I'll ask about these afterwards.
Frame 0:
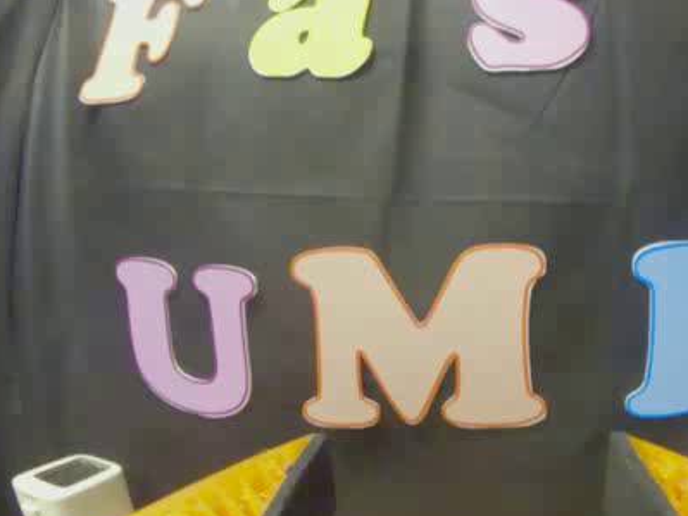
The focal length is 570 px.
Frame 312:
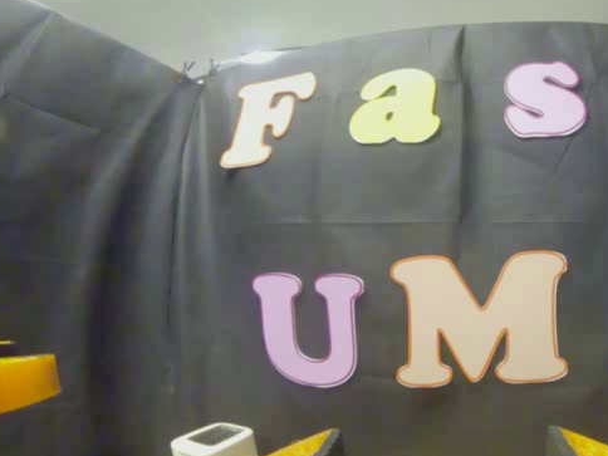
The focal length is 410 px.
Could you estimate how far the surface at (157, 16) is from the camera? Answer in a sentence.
The z-distance from the camera to the surface at (157, 16) is 2173 millimeters.

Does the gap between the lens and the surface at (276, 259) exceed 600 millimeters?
yes

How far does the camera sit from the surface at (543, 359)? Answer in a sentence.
From the lens, the surface at (543, 359) is about 661 millimeters away.

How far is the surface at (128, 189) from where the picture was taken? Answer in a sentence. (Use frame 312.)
The camera's distance to the surface at (128, 189) comes out to 1037 millimeters.

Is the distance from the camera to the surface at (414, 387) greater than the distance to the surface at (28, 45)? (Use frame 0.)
no

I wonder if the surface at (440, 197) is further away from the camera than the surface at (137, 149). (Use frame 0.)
no

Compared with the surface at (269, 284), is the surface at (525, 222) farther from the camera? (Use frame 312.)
no

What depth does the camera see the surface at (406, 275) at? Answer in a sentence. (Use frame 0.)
The z-distance from the camera to the surface at (406, 275) is 798 millimeters.

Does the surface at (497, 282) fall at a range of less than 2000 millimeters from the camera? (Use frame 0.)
yes

